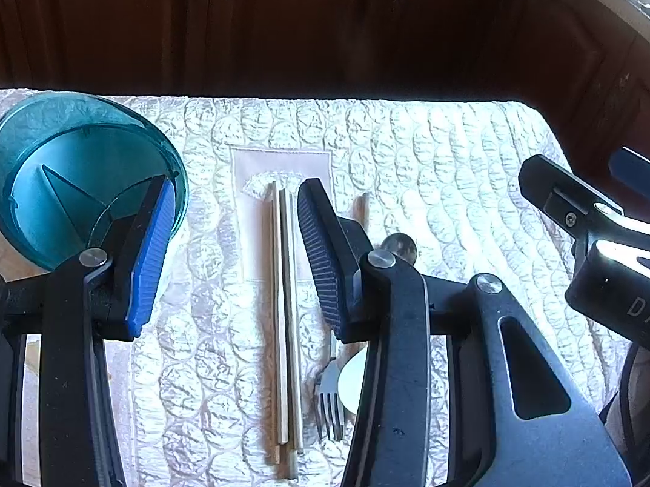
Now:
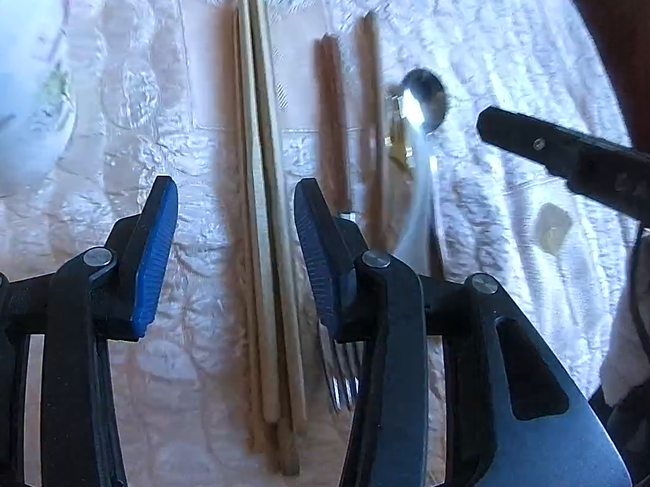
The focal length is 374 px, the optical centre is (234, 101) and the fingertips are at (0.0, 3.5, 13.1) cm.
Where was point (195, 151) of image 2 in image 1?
[245, 294]
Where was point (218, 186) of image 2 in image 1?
[257, 315]
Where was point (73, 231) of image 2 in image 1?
[173, 336]
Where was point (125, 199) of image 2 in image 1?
[204, 321]
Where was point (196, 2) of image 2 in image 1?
[245, 197]
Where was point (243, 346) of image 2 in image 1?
[268, 401]
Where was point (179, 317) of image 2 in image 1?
[232, 383]
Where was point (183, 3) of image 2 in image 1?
[237, 198]
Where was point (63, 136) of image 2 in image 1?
[165, 281]
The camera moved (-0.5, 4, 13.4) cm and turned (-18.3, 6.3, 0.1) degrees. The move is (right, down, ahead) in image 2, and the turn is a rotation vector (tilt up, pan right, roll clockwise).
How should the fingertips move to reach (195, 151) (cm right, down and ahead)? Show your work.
Match in image 1: (245, 294)
Lens distortion: too large to triangulate
Depth ≈ 18.2 cm
Right of the camera = (x − centre x) × depth ÷ focal length = (195 − 234) × 18.2 ÷ 374 = -1.9 cm
Down from the camera = (y − centre y) × depth ÷ focal length = (151 − 101) × 18.2 ÷ 374 = 2.4 cm
From the fingertips = (right, down, depth) − fingertips = (-1.9, 2.4, 18.2) − (0.0, 3.5, 13.1) = (-1.9, -1.1, 5.1) cm
Would the fingertips close on that exact spot? no
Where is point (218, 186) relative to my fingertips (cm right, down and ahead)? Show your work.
Match in image 1: (257, 315)
Lens distortion: too large to triangulate
Depth ≈ 17.5 cm
Right of the camera = (x − centre x) × depth ÷ focal length = (218 − 234) × 17.5 ÷ 374 = -0.7 cm
Down from the camera = (y − centre y) × depth ÷ focal length = (186 − 101) × 17.5 ÷ 374 = 4.0 cm
From the fingertips = (right, down, depth) − fingertips = (-0.7, 4.0, 17.5) − (0.0, 3.5, 13.1) = (-0.7, 0.5, 4.4) cm
Would the fingertips close on that exact spot? no
